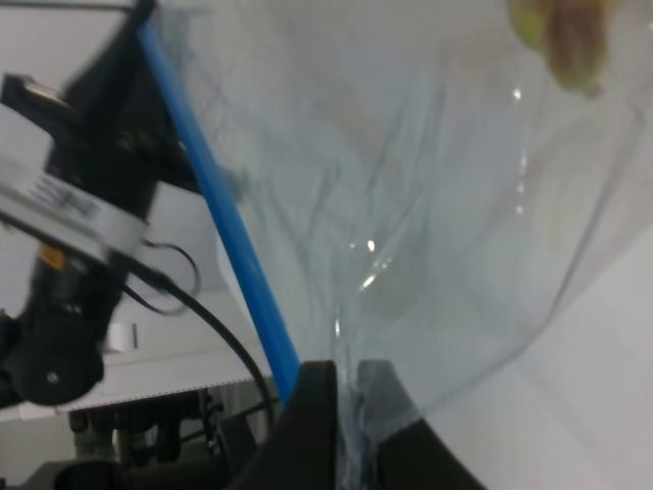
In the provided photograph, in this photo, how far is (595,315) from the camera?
209 mm

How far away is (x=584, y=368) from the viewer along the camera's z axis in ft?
0.72

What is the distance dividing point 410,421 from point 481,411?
205 mm

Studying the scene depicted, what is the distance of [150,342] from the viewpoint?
128.8cm

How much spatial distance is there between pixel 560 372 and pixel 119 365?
1.18 meters

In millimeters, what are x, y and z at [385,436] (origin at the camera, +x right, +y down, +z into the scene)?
(8, 27, 89)

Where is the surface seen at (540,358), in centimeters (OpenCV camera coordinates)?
(8.0, 4.3, 23.8)

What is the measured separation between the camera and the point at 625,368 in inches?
7.96

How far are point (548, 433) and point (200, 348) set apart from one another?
1139 millimetres

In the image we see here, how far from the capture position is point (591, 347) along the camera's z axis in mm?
214

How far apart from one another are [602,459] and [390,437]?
0.16m

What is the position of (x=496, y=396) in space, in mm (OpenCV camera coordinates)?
(71, 64, 266)

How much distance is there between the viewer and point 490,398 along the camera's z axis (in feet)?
0.89

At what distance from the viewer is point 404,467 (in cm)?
8.1

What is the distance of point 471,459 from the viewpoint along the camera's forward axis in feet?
0.98

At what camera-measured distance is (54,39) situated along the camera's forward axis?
2.458 ft
